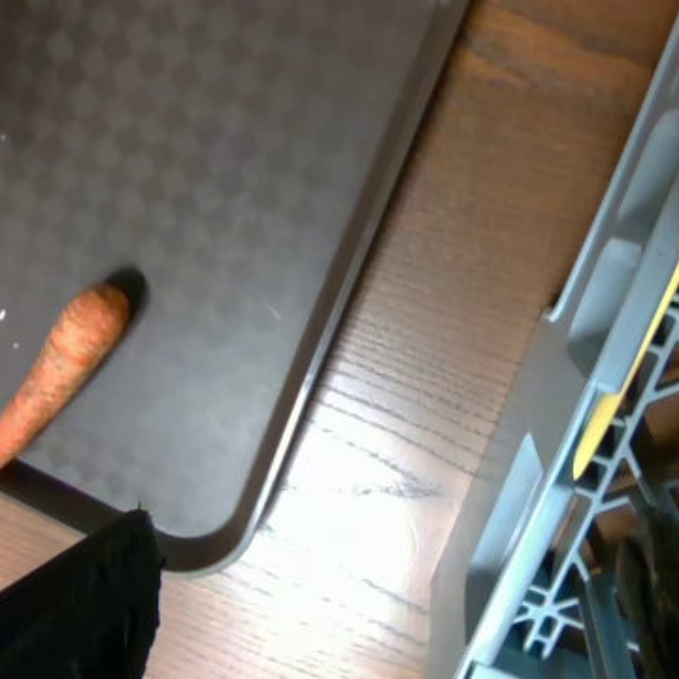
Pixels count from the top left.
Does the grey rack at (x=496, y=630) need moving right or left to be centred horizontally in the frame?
left
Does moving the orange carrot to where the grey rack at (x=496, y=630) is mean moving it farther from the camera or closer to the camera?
closer
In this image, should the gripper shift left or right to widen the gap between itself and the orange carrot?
right
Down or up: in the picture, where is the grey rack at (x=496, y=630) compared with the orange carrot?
down
